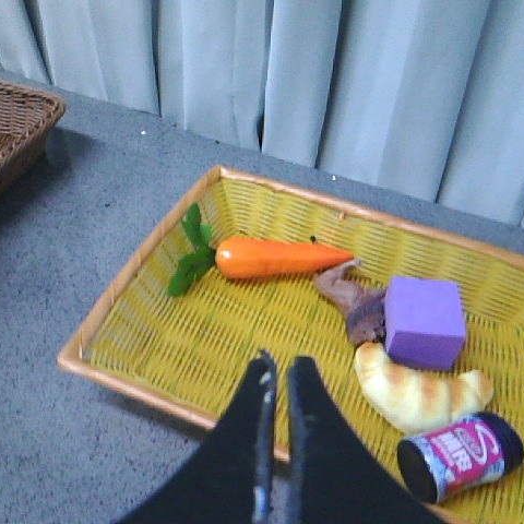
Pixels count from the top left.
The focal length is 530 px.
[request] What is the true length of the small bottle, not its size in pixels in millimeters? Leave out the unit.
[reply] 88
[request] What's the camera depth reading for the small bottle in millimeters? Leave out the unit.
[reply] 375
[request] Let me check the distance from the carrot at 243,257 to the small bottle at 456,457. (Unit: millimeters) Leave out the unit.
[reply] 253
